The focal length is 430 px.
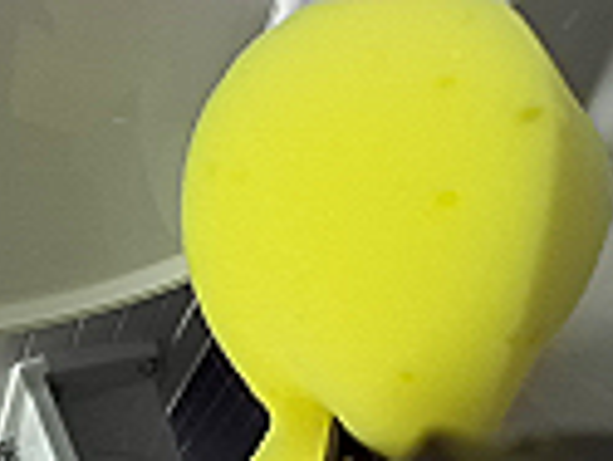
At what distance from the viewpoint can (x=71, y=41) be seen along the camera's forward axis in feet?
0.722

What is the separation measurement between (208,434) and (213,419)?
5.2 cm

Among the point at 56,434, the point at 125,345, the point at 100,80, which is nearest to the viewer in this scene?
the point at 100,80

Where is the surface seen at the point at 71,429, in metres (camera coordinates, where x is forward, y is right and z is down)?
(0.831, -0.464, 0.392)

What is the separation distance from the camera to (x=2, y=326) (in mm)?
256

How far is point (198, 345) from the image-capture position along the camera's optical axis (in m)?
1.079

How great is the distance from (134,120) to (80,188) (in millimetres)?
53

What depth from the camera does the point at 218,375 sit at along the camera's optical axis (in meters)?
1.062

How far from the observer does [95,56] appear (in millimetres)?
229

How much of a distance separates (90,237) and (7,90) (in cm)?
9.6

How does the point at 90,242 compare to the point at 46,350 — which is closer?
the point at 90,242

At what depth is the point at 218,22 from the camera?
246 mm

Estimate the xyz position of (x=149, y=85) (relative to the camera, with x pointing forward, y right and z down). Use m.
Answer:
(0.250, -0.092, -0.085)

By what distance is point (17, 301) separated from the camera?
264 mm

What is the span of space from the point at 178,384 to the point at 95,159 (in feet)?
3.386

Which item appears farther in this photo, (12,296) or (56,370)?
(56,370)

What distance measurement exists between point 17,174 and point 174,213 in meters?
0.094

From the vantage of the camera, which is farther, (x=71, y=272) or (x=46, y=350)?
(x=46, y=350)

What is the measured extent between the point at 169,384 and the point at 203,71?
1.050 metres

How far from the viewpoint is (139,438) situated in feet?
2.967

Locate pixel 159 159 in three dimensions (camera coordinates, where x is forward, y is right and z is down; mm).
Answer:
(275, -95, -46)

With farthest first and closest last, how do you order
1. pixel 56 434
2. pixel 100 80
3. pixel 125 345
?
pixel 125 345
pixel 56 434
pixel 100 80

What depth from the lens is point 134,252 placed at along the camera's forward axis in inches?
11.57
